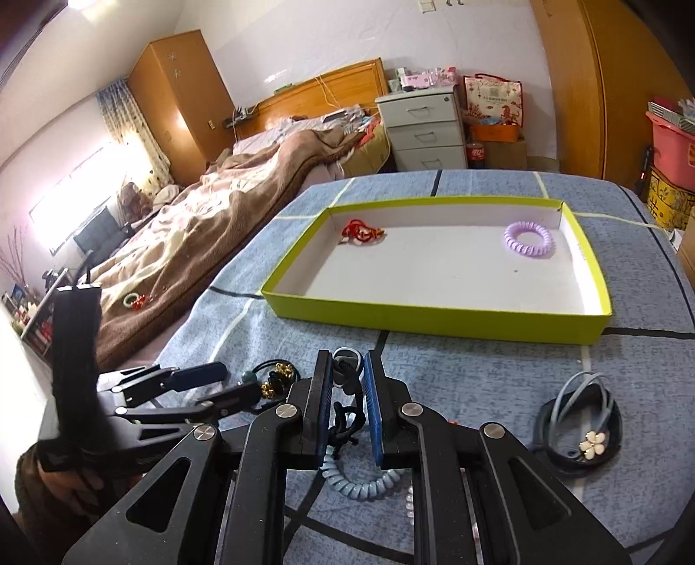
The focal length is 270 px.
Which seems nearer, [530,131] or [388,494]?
[388,494]

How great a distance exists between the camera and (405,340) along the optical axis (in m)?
0.19

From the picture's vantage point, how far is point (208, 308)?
0.29 metres

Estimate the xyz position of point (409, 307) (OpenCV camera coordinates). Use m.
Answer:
(0.041, 0.010, 0.167)

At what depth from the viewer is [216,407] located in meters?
0.15

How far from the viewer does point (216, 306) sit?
0.29m

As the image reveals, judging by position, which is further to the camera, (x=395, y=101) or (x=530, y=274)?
(x=395, y=101)

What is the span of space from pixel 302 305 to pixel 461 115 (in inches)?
60.08

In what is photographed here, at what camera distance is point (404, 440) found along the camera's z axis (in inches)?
2.70

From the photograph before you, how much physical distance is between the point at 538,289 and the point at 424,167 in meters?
1.30

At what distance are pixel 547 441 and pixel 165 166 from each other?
303.4 centimetres

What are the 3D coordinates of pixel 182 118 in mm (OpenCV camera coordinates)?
(-1340, -1429, 1546)

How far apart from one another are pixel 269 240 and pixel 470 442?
14.29 inches

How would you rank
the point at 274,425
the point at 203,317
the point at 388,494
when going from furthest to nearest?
the point at 203,317, the point at 388,494, the point at 274,425

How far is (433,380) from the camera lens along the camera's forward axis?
6.25 inches

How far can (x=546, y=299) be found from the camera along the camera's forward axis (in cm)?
16.5

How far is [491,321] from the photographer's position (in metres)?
0.15

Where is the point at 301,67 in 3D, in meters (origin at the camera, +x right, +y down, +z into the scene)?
(-0.326, -1.672, 1.445)

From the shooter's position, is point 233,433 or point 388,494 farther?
point 388,494

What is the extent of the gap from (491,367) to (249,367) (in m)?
0.19

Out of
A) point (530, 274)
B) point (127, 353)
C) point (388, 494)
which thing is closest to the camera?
point (388, 494)

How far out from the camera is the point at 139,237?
122.0 cm

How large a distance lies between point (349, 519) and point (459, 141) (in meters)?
1.42
